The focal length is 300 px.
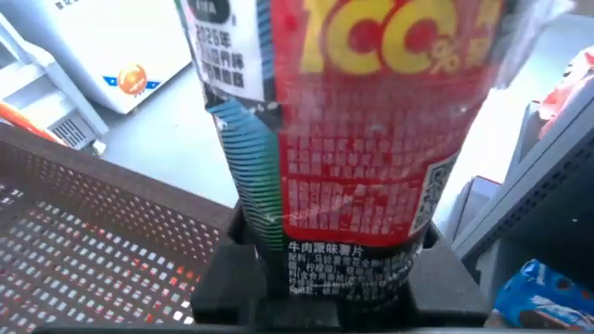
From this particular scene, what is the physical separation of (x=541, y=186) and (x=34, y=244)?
2.166ft

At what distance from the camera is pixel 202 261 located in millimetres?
262

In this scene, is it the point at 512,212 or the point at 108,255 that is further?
the point at 512,212

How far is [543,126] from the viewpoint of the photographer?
748 mm

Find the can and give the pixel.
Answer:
[372, 139]

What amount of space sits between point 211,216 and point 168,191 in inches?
1.69

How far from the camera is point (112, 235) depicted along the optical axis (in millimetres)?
289

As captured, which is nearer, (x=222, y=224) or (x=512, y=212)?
(x=222, y=224)

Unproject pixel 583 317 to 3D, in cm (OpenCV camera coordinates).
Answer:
(38.7, 19.7, 40.3)

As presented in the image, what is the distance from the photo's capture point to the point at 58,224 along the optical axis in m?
0.297

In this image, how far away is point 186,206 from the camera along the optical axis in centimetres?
22.3

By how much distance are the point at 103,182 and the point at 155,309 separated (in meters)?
0.112

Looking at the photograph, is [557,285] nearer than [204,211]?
No

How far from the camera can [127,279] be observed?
0.862 ft

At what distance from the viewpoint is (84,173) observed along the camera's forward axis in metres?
0.244

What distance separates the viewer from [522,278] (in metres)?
0.451

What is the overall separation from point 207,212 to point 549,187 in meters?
0.511

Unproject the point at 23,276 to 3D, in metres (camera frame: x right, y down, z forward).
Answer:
(-0.242, 0.094, 0.268)
